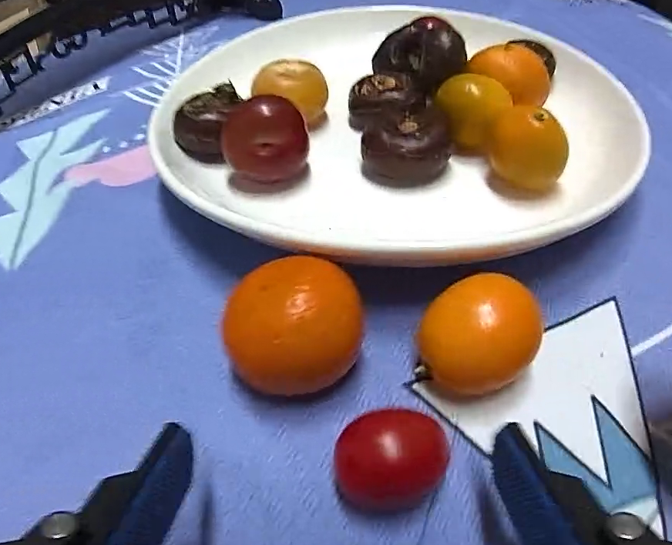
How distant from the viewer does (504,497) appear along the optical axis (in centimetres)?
10.0

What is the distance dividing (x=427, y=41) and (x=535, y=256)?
126 mm

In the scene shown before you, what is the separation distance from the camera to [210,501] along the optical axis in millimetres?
129

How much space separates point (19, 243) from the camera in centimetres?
23.0

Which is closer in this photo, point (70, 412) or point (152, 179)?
point (70, 412)

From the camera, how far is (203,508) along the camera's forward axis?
128 millimetres

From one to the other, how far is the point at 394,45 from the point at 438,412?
205mm

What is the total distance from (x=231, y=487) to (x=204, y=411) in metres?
0.029

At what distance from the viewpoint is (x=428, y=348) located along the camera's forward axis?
136mm

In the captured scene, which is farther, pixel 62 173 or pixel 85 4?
pixel 85 4

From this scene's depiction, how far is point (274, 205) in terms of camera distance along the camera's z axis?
0.204m

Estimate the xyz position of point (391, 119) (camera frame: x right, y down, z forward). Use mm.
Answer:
(25, -70, 209)

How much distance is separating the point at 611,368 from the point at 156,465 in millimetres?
147

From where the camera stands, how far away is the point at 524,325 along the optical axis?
0.132 metres

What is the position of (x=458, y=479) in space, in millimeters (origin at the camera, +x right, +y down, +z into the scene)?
(36, 61, 127)

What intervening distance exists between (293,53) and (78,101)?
0.203m

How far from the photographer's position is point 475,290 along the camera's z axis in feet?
0.448

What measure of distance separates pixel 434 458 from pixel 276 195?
5.34 inches

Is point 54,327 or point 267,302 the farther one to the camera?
point 54,327

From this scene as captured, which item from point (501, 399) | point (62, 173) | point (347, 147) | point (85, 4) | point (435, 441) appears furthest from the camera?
point (85, 4)

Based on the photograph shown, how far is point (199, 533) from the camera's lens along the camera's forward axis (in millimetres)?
123

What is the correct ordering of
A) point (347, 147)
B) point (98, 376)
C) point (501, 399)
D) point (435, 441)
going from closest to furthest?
point (435, 441) < point (501, 399) < point (98, 376) < point (347, 147)

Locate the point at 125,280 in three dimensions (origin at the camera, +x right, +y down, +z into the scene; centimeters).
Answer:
(-9.4, 0.2, 19.7)
